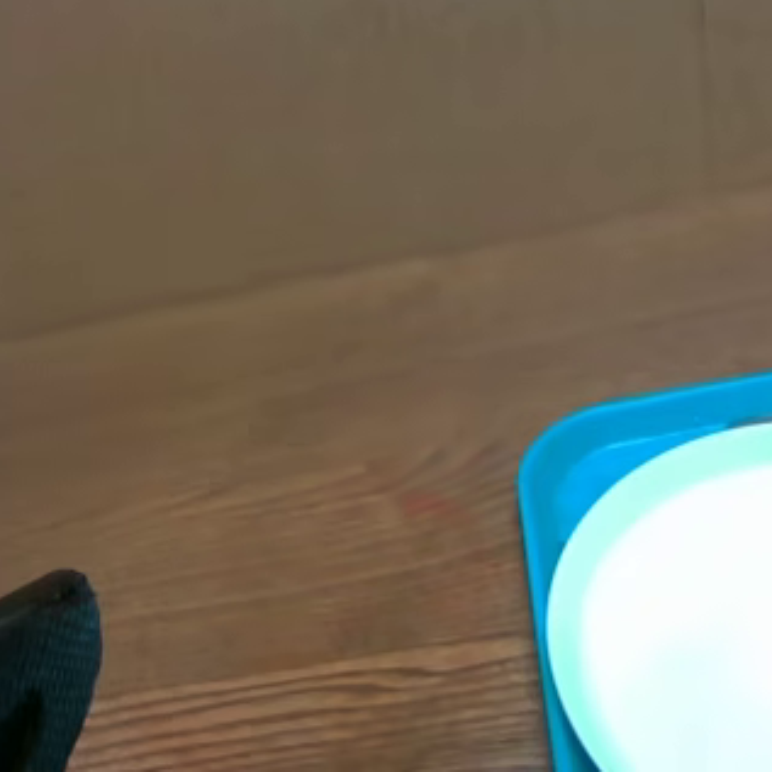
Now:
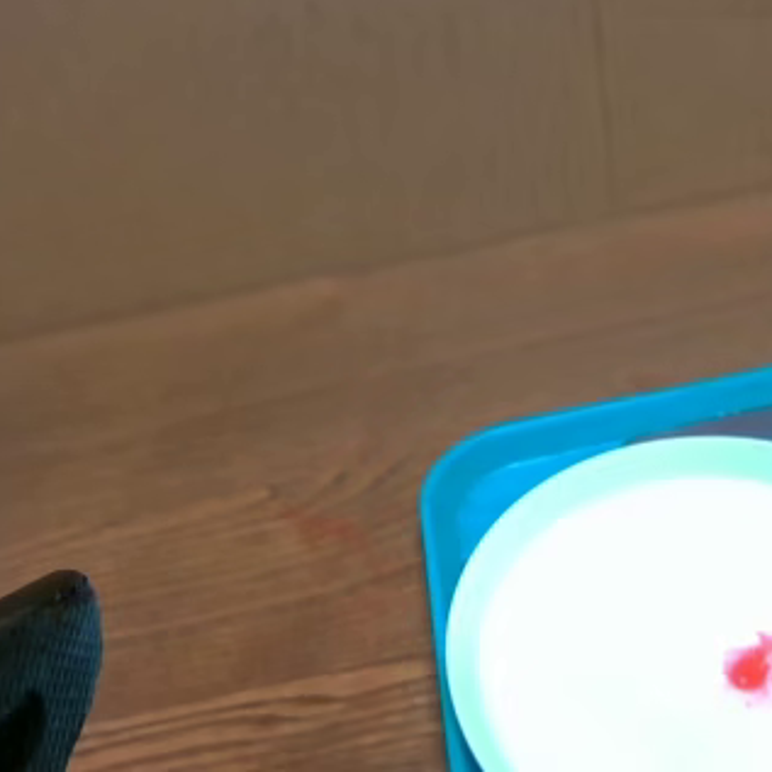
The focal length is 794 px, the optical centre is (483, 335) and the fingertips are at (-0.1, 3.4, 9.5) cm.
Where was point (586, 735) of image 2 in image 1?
[692, 724]
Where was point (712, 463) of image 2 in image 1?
out of view
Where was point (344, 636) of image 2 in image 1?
[442, 611]
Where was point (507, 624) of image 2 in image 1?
[611, 609]
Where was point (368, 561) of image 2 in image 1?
[466, 537]
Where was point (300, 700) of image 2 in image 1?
[399, 671]
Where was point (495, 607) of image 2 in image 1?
[597, 591]
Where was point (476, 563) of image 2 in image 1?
[575, 545]
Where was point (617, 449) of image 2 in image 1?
[720, 432]
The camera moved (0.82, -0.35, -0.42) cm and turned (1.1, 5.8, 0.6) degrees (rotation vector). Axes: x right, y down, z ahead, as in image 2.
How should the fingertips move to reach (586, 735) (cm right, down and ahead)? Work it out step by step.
Same point in image 1: (692, 724)
Lens distortion: small
Corrected for the turn = (692, 724) rotated by (-1.1, -5.8, -0.6) degrees = (614, 733)
Shift in x = 614 - 586 = 28 px
Pixels from centre = 614 - 483 = 131 px
Depth = (focal length · move right - pixels from centre · move ahead) / shift = (794 · 0.82 - 131 · (-0.42)) / 28 = (651.08 - (-55.02)) / 28 = 706.1 / 28 = 25.2 cm
Right of the camera = (x - centre x) · depth / focal length = (586 - 483) · 25.2 / 794 = 3.3 cm
Down from the camera = (y - centre y) · depth / focal length = (735 - 335) · 25.2 / 794 = 12.7 cm
Offset = (right, down, depth) - fingertips = (3.3, 12.7, 25.2) - (-0.1, 3.4, 9.5) = (3.4, 9.3, 15.7) cm
Between the fingers? no
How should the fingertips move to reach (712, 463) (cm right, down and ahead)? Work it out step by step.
Same point in image 1: out of view, so can't triangulate
Depth ≈ 33.3 cm
Right of the camera = (x - centre x) · depth / focal length = (712 - 483) · 33.3 / 794 = 9.6 cm
Down from the camera = (y - centre y) · depth / focal length = (463 - 335) · 33.3 / 794 = 5.4 cm
Offset = (right, down, depth) - fingertips = (9.6, 5.4, 33.3) - (-0.1, 3.4, 9.5) = (9.7, 2.0, 23.8) cm
Between the fingers? no
